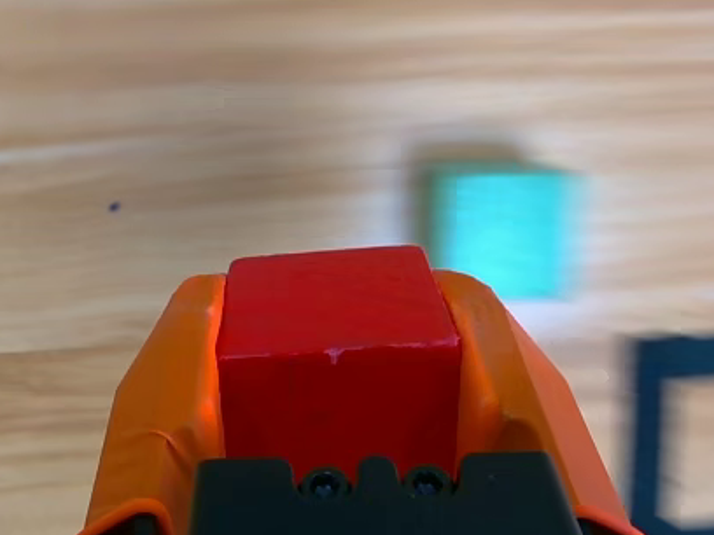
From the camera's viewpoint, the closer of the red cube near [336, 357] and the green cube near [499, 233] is the red cube.
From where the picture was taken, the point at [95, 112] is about twenty-four centimetres away.
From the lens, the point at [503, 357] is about eleven centimetres away.
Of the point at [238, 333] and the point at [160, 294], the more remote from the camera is the point at [160, 294].
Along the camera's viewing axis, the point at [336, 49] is twenty-four centimetres out.
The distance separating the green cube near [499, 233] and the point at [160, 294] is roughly thirteen centimetres.
